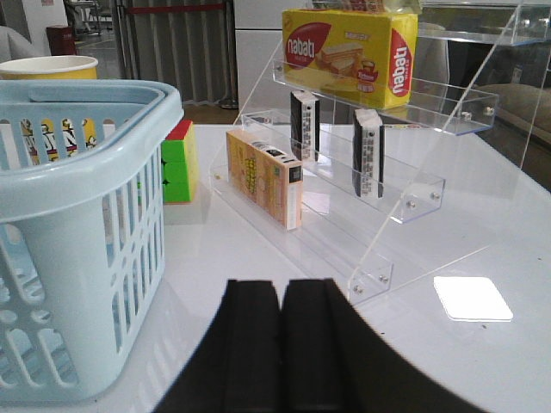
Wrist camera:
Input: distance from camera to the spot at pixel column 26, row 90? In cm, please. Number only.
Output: 39.0
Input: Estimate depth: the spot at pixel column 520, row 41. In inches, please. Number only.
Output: 14.4
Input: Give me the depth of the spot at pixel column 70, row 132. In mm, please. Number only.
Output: 400
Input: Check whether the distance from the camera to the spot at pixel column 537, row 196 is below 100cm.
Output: yes
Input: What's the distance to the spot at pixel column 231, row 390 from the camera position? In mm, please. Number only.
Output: 75
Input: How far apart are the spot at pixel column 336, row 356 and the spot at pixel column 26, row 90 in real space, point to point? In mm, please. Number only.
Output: 406
